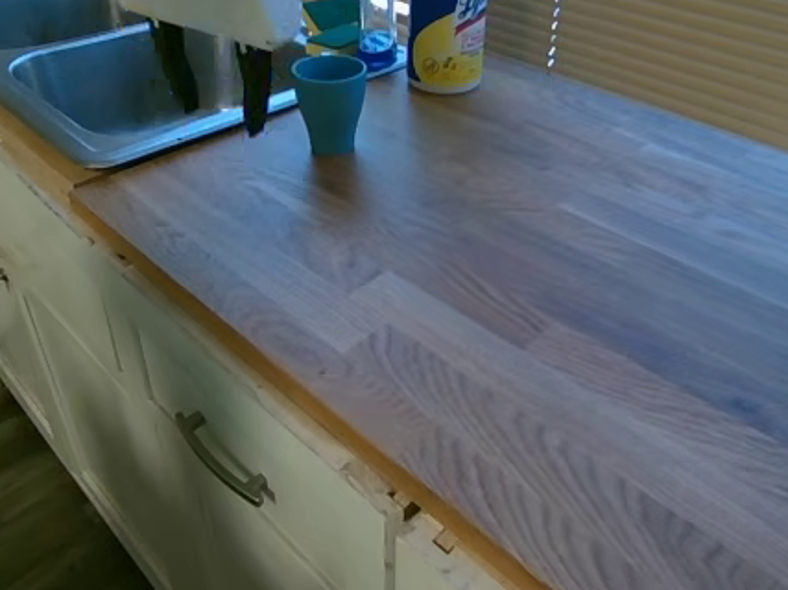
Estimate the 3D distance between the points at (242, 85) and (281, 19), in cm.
8.8
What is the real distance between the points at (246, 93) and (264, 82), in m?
0.02
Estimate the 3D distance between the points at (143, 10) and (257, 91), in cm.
12.9
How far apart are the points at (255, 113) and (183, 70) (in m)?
0.09
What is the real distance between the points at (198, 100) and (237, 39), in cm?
12.5
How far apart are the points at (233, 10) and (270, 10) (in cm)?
4.2
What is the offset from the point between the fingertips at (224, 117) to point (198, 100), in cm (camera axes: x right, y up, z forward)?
-3.0, 1.8, 2.1
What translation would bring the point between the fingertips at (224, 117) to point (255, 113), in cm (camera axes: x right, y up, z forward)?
3.7, -0.1, -4.1
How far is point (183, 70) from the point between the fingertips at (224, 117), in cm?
5.6
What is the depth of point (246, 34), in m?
0.58
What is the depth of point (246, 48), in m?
0.60
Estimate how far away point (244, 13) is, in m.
0.57
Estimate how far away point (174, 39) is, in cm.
66.3
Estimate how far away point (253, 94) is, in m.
0.63
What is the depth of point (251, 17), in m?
0.57
